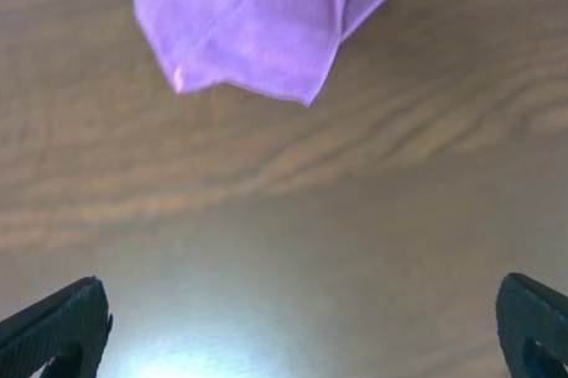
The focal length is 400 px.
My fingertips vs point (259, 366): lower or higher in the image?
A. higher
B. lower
A
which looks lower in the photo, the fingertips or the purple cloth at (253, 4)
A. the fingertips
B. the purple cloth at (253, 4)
A
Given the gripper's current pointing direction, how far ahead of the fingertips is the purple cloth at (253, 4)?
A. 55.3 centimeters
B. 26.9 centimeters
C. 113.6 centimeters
B
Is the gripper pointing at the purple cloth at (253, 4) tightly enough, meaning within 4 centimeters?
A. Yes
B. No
B
